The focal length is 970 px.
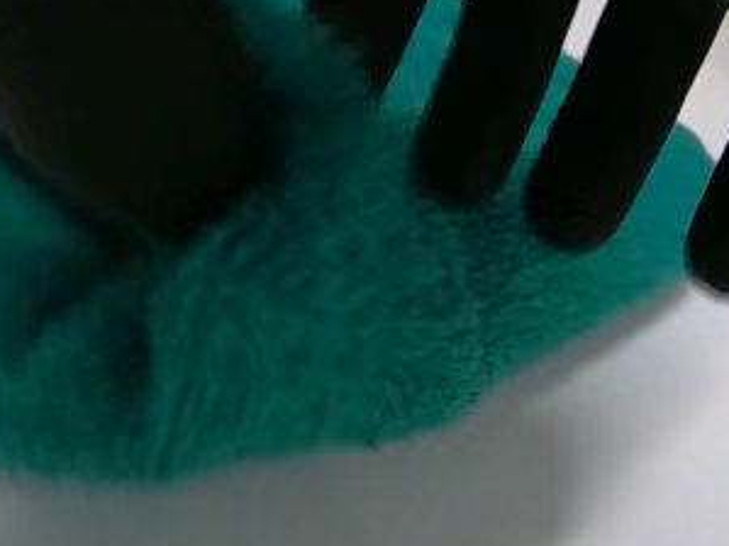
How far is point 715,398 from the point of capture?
0.23 metres

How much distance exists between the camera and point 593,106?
0.14 m

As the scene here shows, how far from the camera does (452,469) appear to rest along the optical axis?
0.17 metres

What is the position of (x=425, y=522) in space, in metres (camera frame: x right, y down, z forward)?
(0.010, 0.041, 0.157)

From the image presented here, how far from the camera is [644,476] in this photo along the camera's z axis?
192 mm

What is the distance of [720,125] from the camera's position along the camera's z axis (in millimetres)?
412

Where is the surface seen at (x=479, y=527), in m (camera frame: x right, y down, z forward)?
(0.020, 0.043, 0.161)

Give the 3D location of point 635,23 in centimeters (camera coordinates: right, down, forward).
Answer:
(3.8, -3.5, 13.3)

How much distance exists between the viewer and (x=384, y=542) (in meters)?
0.15

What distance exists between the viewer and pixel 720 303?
0.27m

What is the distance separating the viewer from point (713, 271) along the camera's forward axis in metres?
0.13

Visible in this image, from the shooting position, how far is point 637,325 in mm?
231
